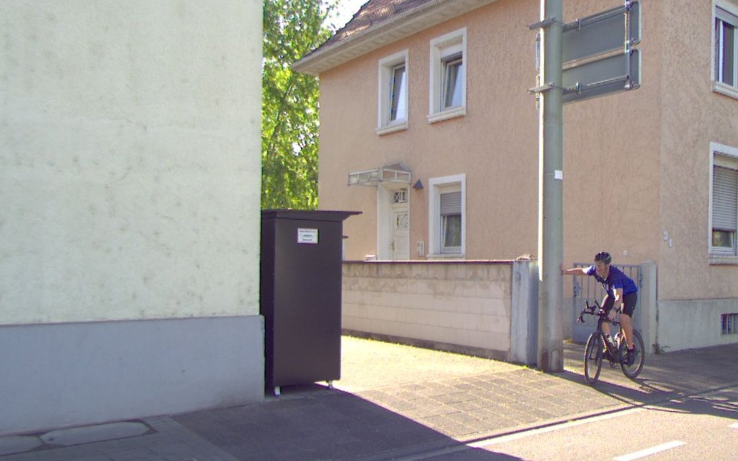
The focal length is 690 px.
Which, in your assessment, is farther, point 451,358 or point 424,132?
point 424,132

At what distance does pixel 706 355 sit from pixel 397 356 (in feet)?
17.4

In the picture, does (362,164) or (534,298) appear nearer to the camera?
(534,298)

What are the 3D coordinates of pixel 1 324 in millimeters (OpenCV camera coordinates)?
(-3002, 757, 5942)

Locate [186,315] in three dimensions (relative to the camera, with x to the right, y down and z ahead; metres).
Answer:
(-1.76, 0.81, 6.84)

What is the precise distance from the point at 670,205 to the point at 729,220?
2528 mm

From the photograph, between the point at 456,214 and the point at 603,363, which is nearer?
the point at 603,363

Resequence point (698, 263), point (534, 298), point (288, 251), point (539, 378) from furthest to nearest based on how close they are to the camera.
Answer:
1. point (698, 263)
2. point (534, 298)
3. point (539, 378)
4. point (288, 251)

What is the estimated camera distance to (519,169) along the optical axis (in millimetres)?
14532

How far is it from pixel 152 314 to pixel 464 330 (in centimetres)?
546

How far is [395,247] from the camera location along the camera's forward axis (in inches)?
735

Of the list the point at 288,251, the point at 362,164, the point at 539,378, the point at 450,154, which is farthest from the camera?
the point at 362,164

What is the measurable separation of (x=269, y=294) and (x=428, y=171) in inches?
390

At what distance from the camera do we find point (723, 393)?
8248 mm

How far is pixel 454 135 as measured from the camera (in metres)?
16.3

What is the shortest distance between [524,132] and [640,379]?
22.2 ft

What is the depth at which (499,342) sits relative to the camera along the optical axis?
1011 centimetres

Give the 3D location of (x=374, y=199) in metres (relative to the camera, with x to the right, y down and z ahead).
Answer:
(0.20, -0.81, 18.92)

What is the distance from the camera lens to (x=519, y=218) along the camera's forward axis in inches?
571

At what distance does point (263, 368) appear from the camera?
726 centimetres

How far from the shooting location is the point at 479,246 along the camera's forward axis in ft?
50.8

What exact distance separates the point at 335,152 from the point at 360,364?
11.8m

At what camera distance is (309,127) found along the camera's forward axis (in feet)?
100
